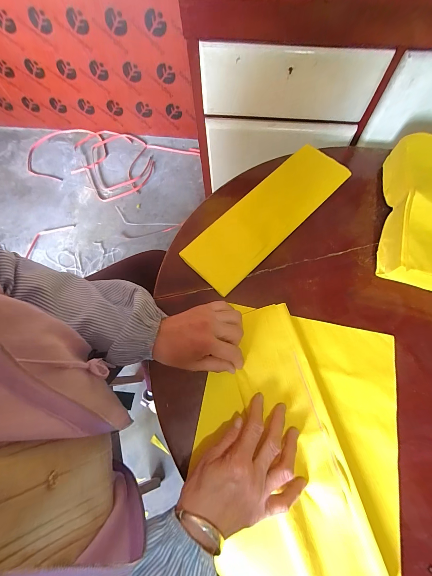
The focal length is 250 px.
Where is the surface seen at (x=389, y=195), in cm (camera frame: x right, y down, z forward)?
(31.0, -16.4, 45.1)

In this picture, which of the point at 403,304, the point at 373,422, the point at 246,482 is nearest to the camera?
the point at 246,482

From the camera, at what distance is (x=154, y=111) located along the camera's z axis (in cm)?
111.7

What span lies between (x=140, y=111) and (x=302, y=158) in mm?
957

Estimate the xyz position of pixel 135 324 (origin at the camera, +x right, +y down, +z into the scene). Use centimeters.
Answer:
(-10.5, 4.8, 32.8)

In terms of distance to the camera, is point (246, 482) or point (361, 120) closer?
point (246, 482)

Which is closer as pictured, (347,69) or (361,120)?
(347,69)

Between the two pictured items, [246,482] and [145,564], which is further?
[246,482]

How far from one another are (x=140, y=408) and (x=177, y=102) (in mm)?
1206

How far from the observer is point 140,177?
1.156 meters

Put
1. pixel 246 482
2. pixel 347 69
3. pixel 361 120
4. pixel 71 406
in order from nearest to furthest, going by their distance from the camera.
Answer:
pixel 71 406
pixel 246 482
pixel 347 69
pixel 361 120

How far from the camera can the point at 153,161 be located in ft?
3.884

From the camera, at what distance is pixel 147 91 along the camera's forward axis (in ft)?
3.435

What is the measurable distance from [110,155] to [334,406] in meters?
1.359

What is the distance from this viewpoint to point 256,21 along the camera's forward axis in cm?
40.6

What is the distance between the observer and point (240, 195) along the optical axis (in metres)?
0.486

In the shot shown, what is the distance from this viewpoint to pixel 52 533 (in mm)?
186

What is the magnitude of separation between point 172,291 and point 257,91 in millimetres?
440

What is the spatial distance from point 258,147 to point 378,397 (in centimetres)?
56.7

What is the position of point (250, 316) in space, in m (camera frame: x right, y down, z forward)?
(0.054, 0.045, 0.400)

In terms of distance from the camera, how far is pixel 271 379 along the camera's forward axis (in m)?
0.369

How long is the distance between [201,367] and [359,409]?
0.229m

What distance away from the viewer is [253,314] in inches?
15.72
